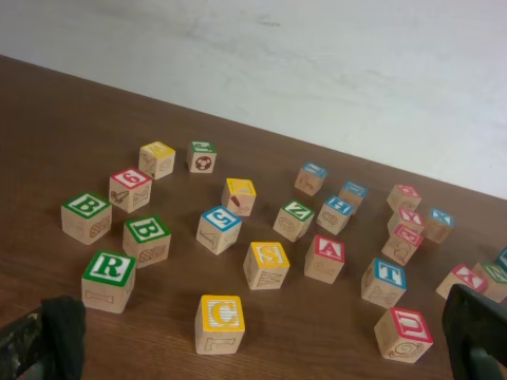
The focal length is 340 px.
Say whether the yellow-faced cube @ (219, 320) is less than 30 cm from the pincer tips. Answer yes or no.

yes

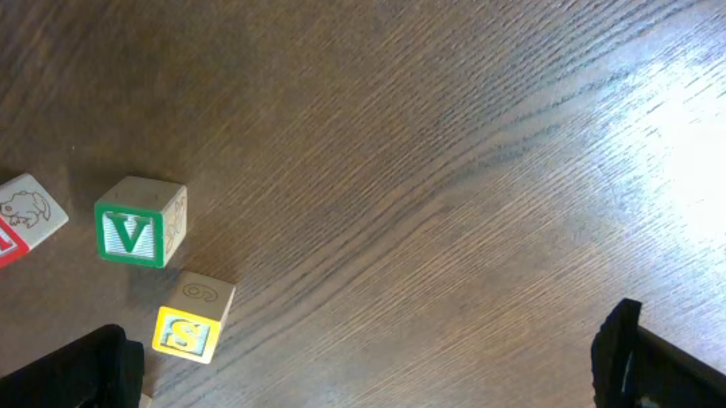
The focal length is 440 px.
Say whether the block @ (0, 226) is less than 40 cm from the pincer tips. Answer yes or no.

yes

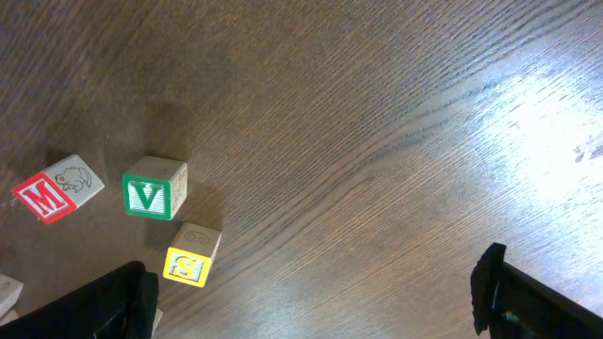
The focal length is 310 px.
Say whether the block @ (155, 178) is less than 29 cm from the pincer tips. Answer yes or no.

yes

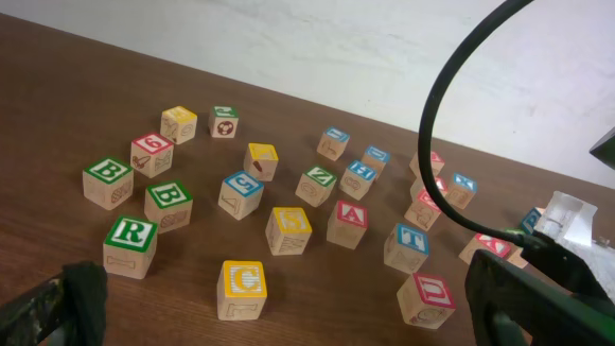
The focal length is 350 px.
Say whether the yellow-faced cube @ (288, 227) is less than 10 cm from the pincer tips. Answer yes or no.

no

